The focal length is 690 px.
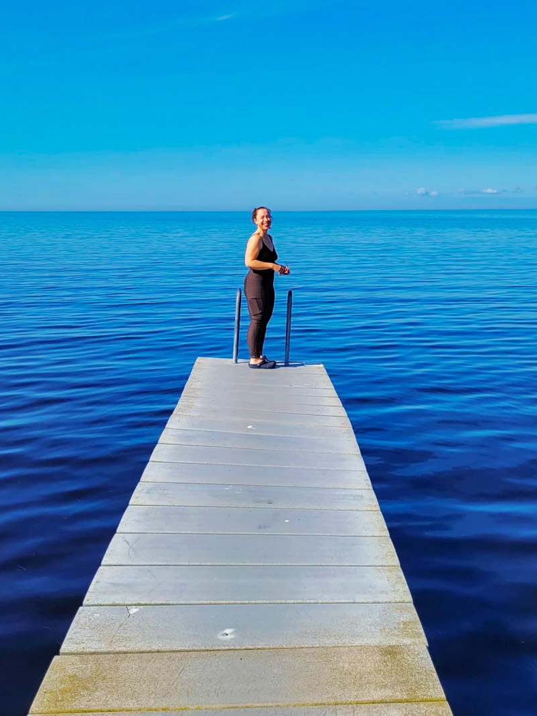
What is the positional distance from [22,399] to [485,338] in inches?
424

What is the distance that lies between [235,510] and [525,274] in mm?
29063

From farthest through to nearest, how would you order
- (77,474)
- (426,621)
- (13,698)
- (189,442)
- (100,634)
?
1. (77,474)
2. (189,442)
3. (426,621)
4. (13,698)
5. (100,634)

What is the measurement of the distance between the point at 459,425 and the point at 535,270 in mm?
25405

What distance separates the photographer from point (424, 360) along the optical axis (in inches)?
564

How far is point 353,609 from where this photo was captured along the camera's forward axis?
382cm

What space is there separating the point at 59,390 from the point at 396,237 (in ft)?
202

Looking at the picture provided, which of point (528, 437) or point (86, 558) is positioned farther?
point (528, 437)

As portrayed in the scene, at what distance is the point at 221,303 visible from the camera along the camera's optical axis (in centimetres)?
2300

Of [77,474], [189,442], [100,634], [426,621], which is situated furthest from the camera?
[77,474]

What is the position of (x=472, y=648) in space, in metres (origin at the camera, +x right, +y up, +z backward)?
(1.45, -2.07, -4.85)

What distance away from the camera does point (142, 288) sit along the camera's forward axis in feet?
85.4

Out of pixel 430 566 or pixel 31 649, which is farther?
pixel 430 566

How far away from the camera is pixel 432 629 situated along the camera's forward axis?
5080 mm

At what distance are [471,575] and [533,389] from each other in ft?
22.6

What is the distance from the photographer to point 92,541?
248 inches

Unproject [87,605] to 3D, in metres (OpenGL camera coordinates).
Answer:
(-1.02, -1.40, -3.79)

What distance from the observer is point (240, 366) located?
10.5 metres

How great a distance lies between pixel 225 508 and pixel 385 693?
223 centimetres

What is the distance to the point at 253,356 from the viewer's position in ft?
34.0

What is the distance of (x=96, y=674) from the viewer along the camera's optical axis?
3204 mm

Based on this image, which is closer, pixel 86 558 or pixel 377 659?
pixel 377 659

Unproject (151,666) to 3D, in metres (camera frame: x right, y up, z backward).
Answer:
(-0.57, -1.50, -3.27)
